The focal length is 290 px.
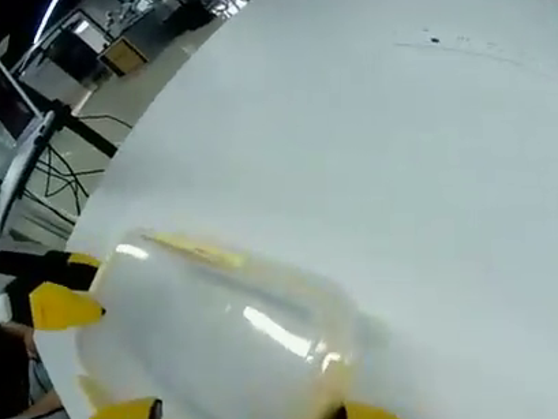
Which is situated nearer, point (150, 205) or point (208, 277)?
point (208, 277)

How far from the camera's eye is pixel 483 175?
6.98 inches

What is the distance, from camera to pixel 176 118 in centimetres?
42.6

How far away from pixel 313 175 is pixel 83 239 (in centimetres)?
37.0

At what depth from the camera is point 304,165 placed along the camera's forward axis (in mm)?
251

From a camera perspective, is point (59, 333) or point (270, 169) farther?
point (59, 333)

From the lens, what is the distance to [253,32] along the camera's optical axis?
511mm

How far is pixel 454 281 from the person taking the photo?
0.151 metres

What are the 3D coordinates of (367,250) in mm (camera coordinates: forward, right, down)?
(188, 61, 26)

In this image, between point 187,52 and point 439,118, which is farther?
point 187,52

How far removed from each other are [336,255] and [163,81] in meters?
3.351

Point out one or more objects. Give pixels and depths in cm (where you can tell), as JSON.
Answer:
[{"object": "container", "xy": [228, 352]}, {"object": "table", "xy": [460, 161], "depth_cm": 19.1}]

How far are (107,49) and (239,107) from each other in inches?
186.63

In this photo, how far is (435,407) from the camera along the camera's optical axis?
4.56 inches

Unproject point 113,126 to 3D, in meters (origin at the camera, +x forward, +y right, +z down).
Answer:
(2.990, -1.942, -1.111)

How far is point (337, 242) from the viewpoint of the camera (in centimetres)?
20.0

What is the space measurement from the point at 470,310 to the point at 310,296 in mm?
107

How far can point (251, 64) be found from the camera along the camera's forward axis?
1.364 feet
